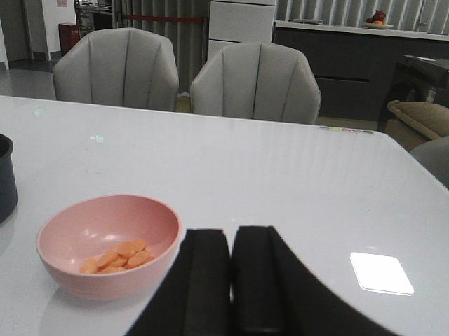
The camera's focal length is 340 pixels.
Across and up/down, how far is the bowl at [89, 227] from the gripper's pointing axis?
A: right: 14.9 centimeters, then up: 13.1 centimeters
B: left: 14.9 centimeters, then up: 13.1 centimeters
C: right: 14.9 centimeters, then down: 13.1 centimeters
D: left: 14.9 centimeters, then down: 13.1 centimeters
D
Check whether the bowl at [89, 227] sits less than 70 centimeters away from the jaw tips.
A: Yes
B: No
A
